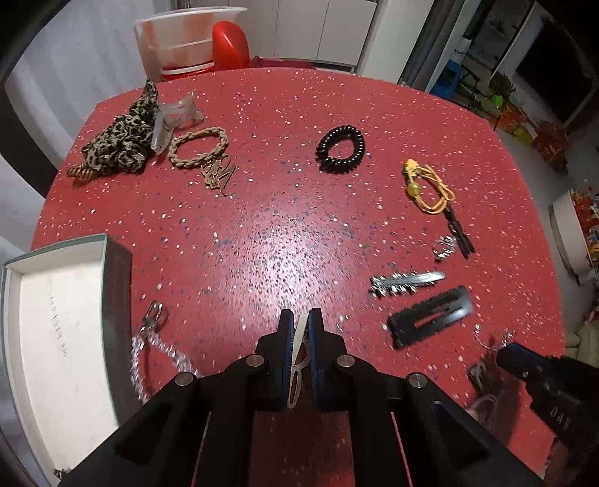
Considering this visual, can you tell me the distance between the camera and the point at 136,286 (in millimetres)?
140

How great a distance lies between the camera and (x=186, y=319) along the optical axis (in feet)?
0.454

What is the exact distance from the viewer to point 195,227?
0.161m

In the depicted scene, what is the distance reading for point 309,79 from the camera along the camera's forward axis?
253 mm

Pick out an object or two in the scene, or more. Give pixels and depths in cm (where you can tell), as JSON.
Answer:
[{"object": "open box", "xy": [56, 318]}, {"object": "braided bracelet", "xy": [198, 148]}, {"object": "yellow cord bracelet", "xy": [427, 187]}, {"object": "black coil hair tie", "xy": [340, 148]}, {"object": "silver jewelled clip", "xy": [404, 282], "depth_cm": 15.8}, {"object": "black snap clip", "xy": [430, 314], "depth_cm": 15.4}]

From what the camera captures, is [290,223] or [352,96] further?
[352,96]

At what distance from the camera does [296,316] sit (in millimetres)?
148

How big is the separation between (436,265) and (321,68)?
5.607 feet

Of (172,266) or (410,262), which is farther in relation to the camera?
(410,262)

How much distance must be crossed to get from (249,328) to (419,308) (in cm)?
12.3

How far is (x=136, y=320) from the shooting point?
132 millimetres

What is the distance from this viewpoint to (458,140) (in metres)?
0.254

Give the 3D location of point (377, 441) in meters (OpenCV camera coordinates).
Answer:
(0.019, 0.047, 0.043)

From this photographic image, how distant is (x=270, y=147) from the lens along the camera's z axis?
19.5cm

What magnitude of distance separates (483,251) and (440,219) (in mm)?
67

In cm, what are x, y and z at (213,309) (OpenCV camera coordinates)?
(-5.9, 3.6, 14.3)

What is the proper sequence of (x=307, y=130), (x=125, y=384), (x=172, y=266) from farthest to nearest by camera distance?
(x=307, y=130), (x=172, y=266), (x=125, y=384)

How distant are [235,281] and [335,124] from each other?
0.191 metres
